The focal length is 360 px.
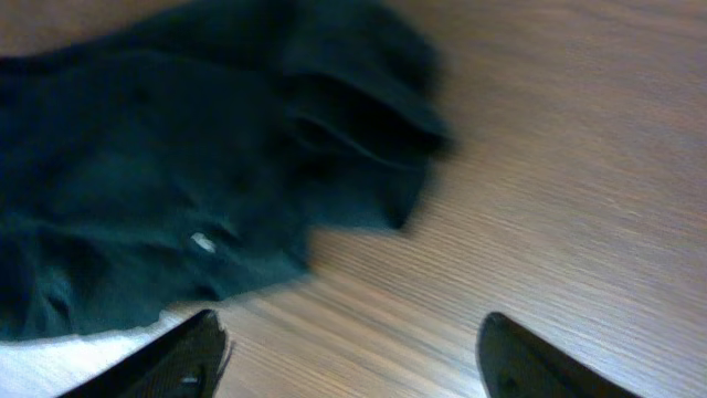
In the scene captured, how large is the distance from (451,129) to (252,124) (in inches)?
3.68

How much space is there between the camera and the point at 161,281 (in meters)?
0.19

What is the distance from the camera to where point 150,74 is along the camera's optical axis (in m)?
0.19

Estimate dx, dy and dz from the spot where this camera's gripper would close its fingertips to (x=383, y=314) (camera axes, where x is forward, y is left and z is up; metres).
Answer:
(0.070, -0.016, -0.019)

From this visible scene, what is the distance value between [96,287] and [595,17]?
26.8 cm

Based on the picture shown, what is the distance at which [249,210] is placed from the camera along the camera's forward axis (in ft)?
0.56

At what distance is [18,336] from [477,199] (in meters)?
0.25

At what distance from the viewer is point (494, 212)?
15.2 centimetres

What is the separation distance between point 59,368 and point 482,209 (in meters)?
0.26

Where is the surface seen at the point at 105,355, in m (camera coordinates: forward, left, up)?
(0.209, 0.145, -0.093)

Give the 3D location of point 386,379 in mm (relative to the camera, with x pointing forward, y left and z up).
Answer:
(166, -17, -85)

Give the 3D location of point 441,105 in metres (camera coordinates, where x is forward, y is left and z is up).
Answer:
(0.156, -0.040, 0.040)

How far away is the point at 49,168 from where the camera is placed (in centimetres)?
20.3

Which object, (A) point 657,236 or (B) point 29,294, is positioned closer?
(A) point 657,236

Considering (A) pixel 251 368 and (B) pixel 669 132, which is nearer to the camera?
(B) pixel 669 132

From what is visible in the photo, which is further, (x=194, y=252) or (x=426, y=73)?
(x=194, y=252)

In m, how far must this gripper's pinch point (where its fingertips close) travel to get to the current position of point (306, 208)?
0.08

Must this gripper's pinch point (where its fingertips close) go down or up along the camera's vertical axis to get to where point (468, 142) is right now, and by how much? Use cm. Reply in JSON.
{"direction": "up", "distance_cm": 5.9}

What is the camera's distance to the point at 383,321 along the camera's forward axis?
0.17 meters

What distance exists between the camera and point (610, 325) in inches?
5.60

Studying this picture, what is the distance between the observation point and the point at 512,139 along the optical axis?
0.15 meters

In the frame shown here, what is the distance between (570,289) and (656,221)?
0.134 feet

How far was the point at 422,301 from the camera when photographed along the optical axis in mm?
161

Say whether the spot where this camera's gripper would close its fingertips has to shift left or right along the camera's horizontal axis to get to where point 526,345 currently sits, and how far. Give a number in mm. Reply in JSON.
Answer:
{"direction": "right", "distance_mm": 36}
